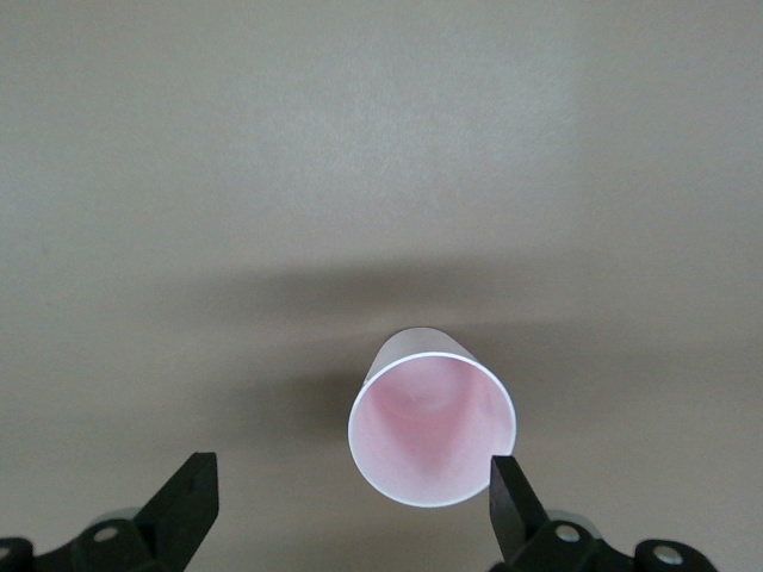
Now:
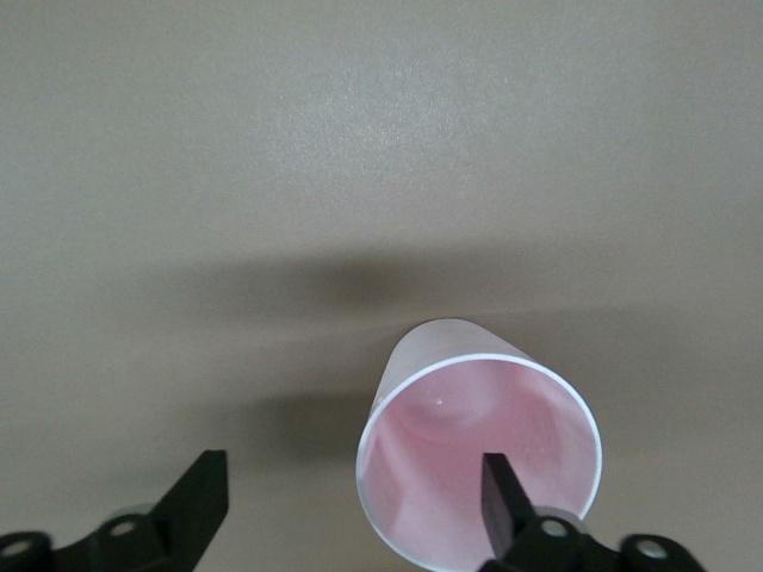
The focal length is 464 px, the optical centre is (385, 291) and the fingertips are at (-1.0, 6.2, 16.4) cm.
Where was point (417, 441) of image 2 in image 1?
[393, 417]
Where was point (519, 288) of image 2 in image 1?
[475, 300]
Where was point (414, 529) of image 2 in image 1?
[390, 477]
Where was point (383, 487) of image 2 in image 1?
[367, 446]
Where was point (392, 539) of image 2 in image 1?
[375, 482]
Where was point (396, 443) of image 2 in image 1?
[377, 418]
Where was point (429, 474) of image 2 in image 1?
[403, 442]
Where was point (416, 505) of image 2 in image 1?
[392, 462]
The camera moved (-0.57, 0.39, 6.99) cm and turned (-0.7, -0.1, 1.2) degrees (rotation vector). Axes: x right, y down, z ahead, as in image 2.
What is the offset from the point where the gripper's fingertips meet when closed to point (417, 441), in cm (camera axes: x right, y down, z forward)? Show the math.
Match in image 1: (393, 417)
Lens distortion: small
With the camera's turn undone = (393, 417) rotated by (0.7, 0.1, -1.2) degrees = (396, 411)
Disparity in y = 411 - 441 = -30 px
Pixels from centre = 411 - 291 = 120 px
Depth = (focal length * move down - pixels from centre * move ahead) / disparity = (464 * 0.39 - 120 * 6.99) / (-30) = (180.96 - 838.8) / (-30) = -657.84 / (-30) = 21.9 cm
Right of the camera = (x - centre x) * depth / focal length = (417 - 385) * 21.9 / 464 = 1.5 cm
Down from the camera = (y - centre y) * depth / focal length = (441 - 291) * 21.9 / 464 = 7.1 cm
Offset = (right, down, depth) - fingertips = (1.5, 7.1, 21.9) - (-1.0, 6.2, 16.4) = (2.5, 0.9, 5.5) cm
Between the fingers? no
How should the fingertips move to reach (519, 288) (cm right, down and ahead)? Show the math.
Match in image 1: (475, 300)
Lens distortion: small
With the camera's turn undone = (475, 300) rotated by (0.7, 0.1, -1.2) degrees = (476, 292)
Disparity in x = 476 - 519 = -43 px
Pixels from centre = 476 - 385 = 91 px
Depth = (focal length * move right - pixels from centre * move ahead) / disparity = (464 * (-0.57) - 91 * 6.99) / (-43) = (-264.48 - 636.09) / (-43) = -900.57 / (-43) = 20.9 cm
Right of the camera = (x - centre x) * depth / focal length = (519 - 385) * 20.9 / 464 = 6.0 cm
Down from the camera = (y - centre y) * depth / focal length = (288 - 291) * 20.9 / 464 = -0.1 cm
Offset = (right, down, depth) - fingertips = (6.0, -0.1, 20.9) - (-1.0, 6.2, 16.4) = (7.0, -6.3, 4.5) cm
Between the fingers? no
